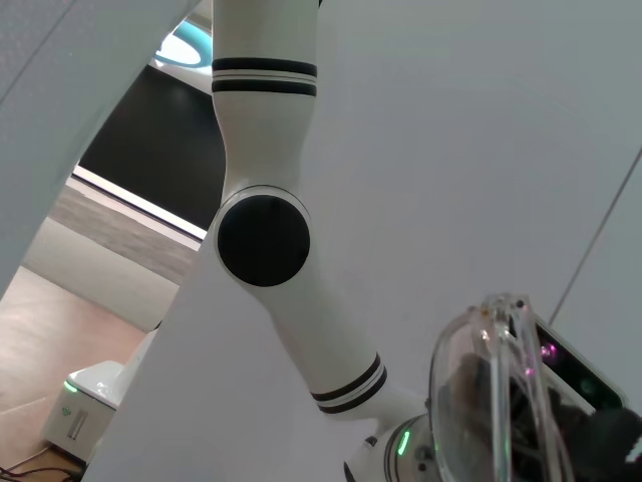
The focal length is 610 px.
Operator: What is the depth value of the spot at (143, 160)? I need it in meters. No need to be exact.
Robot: approx. 4.4m
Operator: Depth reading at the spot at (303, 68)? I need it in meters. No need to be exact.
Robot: approx. 0.4m
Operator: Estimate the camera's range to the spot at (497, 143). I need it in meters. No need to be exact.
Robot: approx. 0.7m
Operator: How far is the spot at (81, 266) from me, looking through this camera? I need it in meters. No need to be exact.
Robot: approx. 3.9m
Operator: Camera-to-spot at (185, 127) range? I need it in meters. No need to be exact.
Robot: approx. 4.4m
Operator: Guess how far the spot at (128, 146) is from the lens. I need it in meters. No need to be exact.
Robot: approx. 4.4m
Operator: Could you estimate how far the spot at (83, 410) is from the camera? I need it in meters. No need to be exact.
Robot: approx. 2.0m
